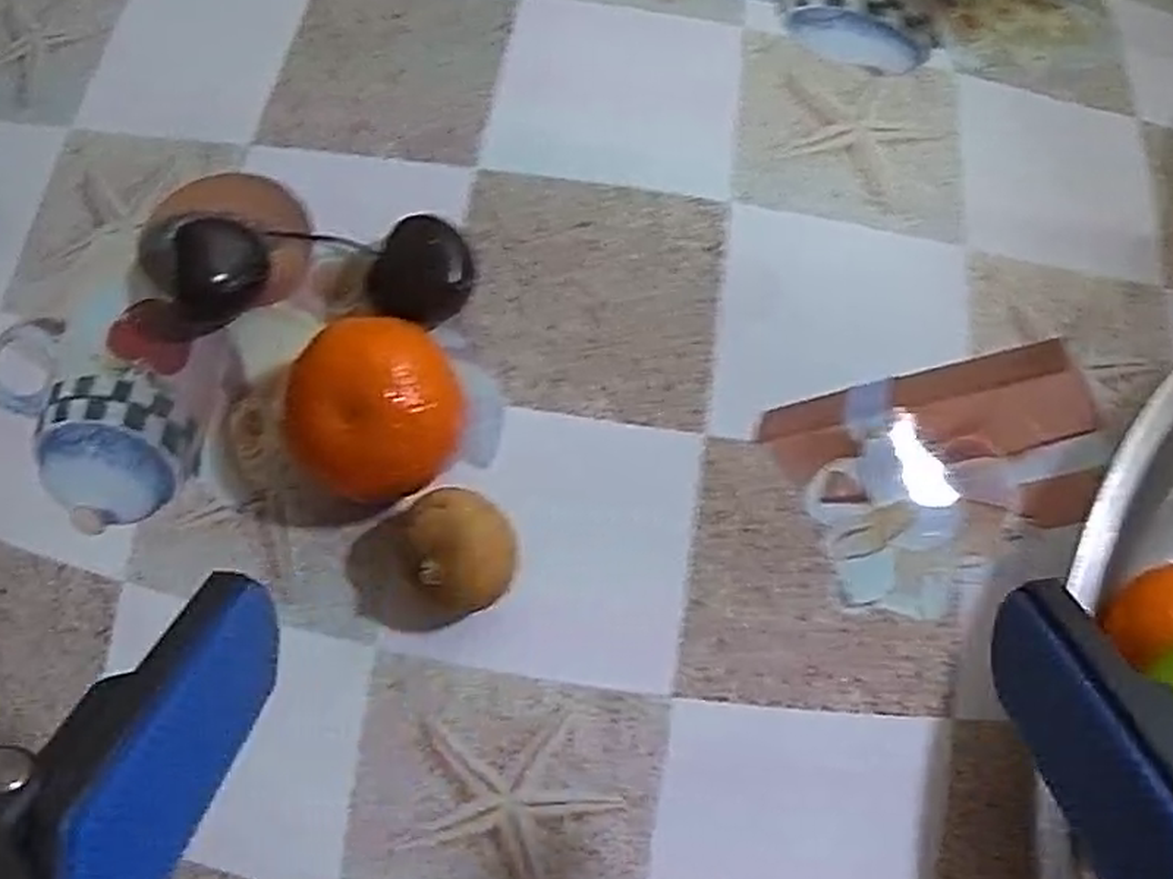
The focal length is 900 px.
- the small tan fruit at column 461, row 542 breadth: 0.02 m
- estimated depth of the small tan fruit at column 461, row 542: 0.18 m
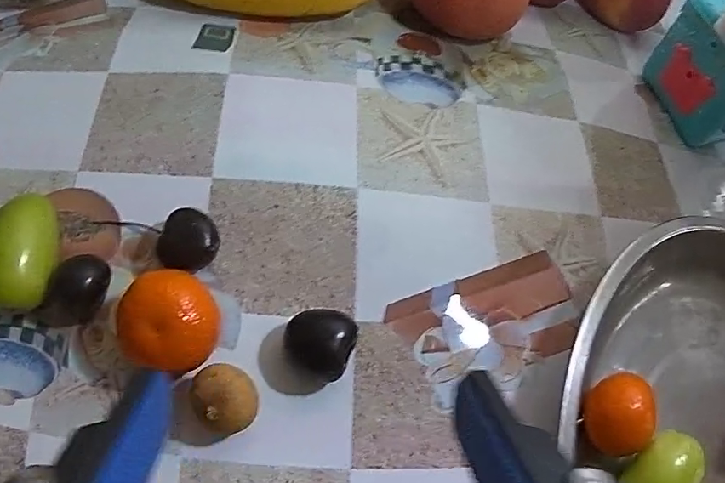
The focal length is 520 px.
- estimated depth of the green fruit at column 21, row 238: 0.19 m
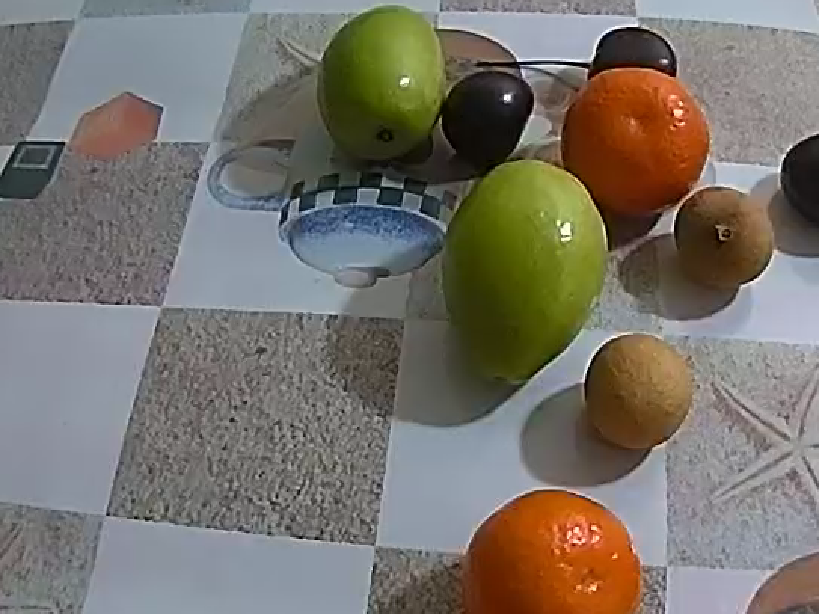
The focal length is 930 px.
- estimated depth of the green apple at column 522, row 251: 0.21 m
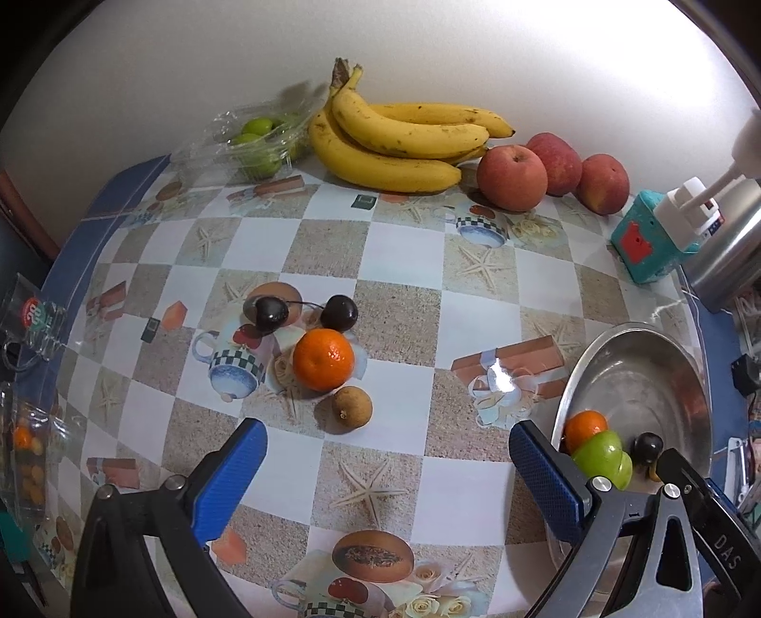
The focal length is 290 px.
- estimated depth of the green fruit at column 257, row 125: 0.29 m
